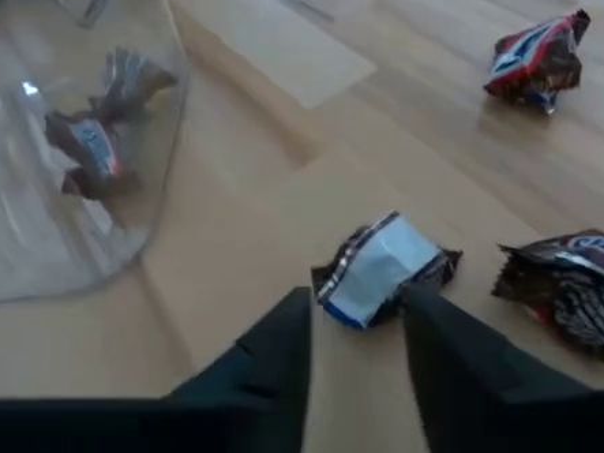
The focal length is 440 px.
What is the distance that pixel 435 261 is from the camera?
12.5 centimetres

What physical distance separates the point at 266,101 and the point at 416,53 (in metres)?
0.074

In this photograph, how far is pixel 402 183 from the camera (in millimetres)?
163

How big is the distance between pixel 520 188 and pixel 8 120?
0.258 m

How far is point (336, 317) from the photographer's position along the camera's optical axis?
0.411 ft

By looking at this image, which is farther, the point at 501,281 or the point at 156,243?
the point at 156,243

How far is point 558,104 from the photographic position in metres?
0.171

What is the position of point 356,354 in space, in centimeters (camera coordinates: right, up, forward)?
(1.6, -3.7, 12.9)

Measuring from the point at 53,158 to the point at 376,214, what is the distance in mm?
159

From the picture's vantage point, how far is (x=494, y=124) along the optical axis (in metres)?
0.172

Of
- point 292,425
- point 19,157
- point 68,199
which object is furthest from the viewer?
point 19,157

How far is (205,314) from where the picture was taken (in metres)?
0.147

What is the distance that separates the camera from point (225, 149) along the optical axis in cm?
19.4

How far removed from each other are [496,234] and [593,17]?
132mm

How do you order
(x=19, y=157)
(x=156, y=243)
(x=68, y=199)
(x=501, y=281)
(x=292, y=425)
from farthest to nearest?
(x=19, y=157)
(x=68, y=199)
(x=156, y=243)
(x=501, y=281)
(x=292, y=425)

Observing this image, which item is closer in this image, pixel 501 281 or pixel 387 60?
pixel 501 281

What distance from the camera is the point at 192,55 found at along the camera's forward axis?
0.807 ft

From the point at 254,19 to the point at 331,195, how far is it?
0.479 feet

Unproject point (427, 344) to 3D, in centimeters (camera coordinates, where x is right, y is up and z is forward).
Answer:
(2.3, -2.2, 8.2)

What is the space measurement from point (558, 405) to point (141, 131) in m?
0.207

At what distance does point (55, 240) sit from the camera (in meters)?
0.181

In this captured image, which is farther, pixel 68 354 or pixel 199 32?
pixel 199 32

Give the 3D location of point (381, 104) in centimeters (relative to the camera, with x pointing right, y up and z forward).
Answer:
(3.4, 5.3, 19.1)
